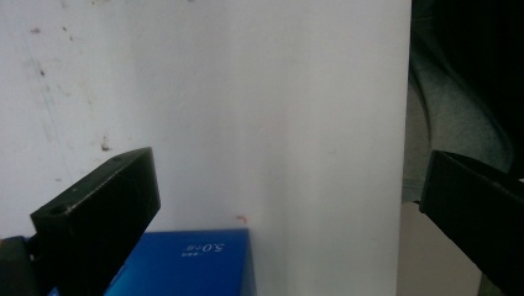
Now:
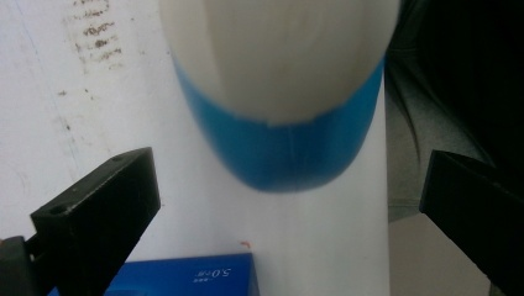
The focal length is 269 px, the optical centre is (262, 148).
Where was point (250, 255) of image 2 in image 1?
[246, 231]
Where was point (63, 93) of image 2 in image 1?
[37, 30]
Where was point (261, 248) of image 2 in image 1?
[258, 224]
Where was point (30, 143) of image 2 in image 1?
out of view
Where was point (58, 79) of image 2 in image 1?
[30, 13]
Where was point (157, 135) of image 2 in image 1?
[147, 86]
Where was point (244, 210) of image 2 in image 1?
[242, 178]
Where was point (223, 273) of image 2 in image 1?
[215, 248]
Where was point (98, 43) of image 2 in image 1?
out of view
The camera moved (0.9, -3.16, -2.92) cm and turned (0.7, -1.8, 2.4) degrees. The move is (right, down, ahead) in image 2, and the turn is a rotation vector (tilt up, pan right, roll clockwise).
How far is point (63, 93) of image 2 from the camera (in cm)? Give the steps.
In image 1: (37, 30)
Lens distortion: small
Corrected for the turn = (37, 30) rotated by (-0.7, 1.8, -2.4) degrees = (48, 46)
Shift in y = 46 - 93 = -47 px
Pixels from centre = 46 - 148 = -102 px
Depth = (focal length * move down - pixels from centre * move ahead) / shift = (269 * (-3.16) - (-102) * (-2.92)) / (-47) = (-850.04 - 297.84) / (-47) = -1147.88 / (-47) = 24.4 cm
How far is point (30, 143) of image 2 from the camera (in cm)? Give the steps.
In image 1: out of view, so can't triangulate
Depth ~ 25.8 cm
